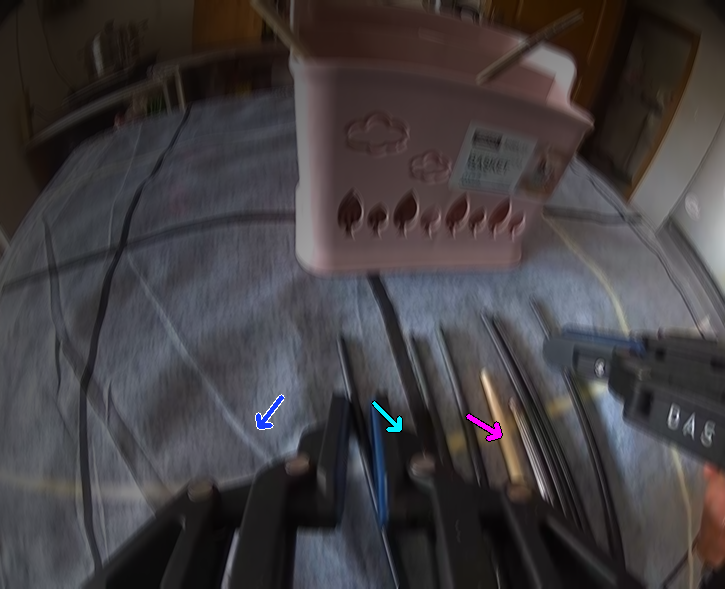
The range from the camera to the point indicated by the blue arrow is 114 mm.
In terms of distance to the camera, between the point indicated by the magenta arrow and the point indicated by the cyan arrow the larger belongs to the point indicated by the magenta arrow.
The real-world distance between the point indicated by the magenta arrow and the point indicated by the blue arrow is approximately 103 mm.
